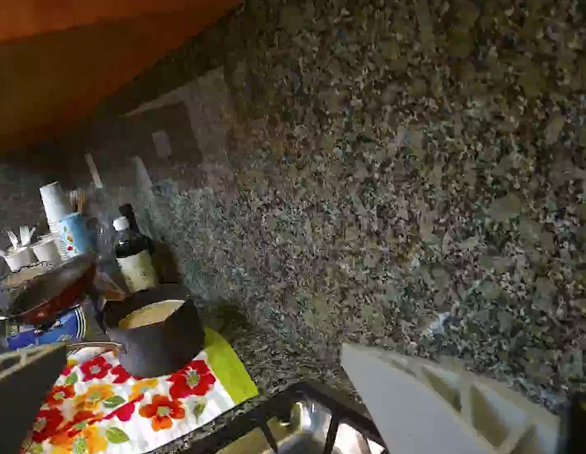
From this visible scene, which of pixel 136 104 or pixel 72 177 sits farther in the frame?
pixel 72 177

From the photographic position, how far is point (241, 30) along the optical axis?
1.430 feet

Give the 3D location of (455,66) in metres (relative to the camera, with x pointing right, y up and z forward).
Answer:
(0.116, 0.112, 0.290)

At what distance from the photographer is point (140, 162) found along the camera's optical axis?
813 millimetres

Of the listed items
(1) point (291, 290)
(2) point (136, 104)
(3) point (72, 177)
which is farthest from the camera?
(3) point (72, 177)

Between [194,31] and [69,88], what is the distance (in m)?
0.25

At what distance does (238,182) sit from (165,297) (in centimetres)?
26.7

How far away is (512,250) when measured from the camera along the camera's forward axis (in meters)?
0.31

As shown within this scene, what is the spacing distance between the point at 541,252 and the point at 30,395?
1.049ft

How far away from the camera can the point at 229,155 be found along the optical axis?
1.801 ft

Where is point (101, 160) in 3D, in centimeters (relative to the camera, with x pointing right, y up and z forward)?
(-51.4, 18.7, 102.3)

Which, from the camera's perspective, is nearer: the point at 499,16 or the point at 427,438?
the point at 427,438

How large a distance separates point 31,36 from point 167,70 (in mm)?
312

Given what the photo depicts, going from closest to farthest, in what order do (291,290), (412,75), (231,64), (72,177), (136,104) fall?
(412,75), (231,64), (291,290), (136,104), (72,177)

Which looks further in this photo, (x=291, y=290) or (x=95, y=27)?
(x=291, y=290)

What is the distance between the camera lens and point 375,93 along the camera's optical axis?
34.7 centimetres

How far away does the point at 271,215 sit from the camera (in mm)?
524

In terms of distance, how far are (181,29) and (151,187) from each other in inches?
17.12

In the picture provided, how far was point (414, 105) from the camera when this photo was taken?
0.33m

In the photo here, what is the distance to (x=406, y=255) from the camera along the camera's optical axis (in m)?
0.39

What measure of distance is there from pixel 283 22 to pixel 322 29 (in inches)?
1.99

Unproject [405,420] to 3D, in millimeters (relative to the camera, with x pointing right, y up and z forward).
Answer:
(25, -41, 86)

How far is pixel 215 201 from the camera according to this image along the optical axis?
0.62 meters
